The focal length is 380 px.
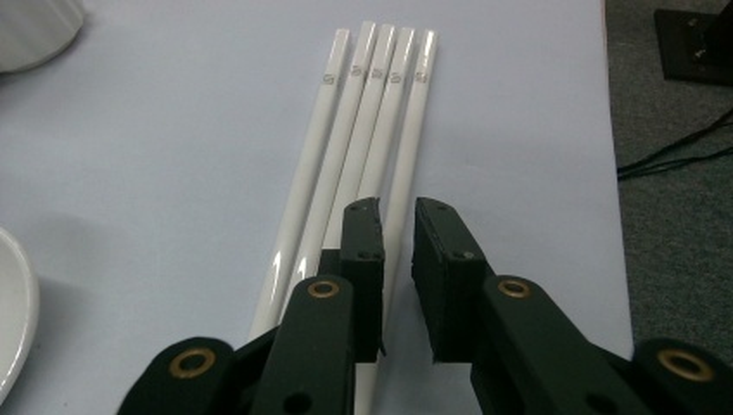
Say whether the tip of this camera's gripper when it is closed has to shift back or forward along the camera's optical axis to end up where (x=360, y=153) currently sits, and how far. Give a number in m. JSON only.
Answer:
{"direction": "forward", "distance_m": 0.020}

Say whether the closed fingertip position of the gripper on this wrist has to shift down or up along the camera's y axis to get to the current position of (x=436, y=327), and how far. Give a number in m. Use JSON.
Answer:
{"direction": "down", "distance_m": 0.018}

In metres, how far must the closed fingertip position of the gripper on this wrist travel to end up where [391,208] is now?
0.015

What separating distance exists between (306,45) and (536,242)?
0.127 metres

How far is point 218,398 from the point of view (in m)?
0.050

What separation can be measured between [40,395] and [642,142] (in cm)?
113.6

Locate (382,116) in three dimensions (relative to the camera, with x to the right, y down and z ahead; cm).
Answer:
(0.6, -3.3, 13.9)

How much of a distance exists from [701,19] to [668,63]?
0.728ft

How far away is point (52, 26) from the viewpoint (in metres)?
0.164

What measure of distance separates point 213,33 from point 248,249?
0.115 meters

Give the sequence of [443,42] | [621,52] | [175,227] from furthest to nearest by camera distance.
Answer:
[621,52]
[443,42]
[175,227]

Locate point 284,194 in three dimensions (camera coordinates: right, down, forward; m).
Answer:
(-0.028, -0.004, 0.132)

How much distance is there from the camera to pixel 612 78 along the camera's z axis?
1017mm

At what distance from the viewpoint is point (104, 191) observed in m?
0.137

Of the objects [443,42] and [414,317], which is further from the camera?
[443,42]

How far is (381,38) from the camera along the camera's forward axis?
15.9 centimetres

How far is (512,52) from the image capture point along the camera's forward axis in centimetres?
16.1

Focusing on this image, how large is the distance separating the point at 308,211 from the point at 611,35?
1321 millimetres

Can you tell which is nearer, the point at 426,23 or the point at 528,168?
the point at 528,168

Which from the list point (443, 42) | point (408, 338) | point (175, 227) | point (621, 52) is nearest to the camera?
point (408, 338)

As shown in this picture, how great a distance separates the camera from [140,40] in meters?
0.177

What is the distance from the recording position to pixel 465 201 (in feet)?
0.418

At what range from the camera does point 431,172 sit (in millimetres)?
134

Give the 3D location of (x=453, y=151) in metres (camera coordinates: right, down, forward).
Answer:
(0.032, -0.020, 0.137)

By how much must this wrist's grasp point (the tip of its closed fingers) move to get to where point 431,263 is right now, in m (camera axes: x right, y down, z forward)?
(0.005, 0.005, -0.034)

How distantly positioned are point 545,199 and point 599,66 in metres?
0.071

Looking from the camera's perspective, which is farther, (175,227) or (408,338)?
(175,227)
